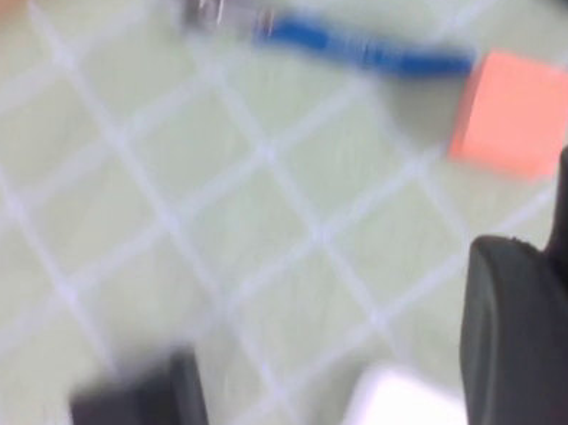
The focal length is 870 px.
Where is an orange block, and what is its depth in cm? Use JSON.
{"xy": [513, 113], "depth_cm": 32.6}
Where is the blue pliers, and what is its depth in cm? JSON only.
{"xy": [219, 0], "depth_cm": 38.2}
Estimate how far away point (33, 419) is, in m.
0.35
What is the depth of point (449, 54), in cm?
37.4
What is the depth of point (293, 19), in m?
0.38
